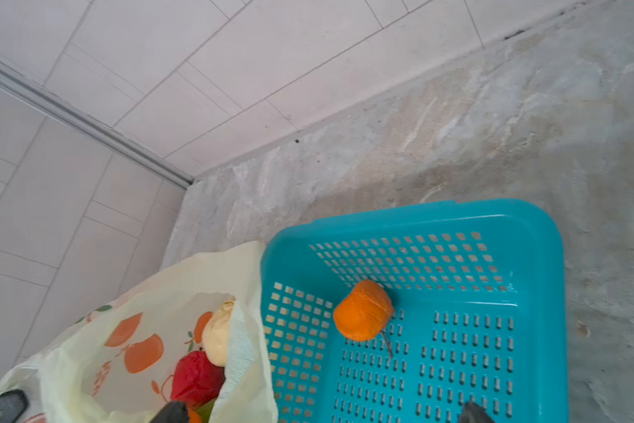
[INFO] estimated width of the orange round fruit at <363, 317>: 5.6 cm
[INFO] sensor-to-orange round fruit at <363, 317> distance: 32.1 cm
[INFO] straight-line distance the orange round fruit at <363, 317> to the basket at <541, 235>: 17.1 cm
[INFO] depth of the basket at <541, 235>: 19.7 cm
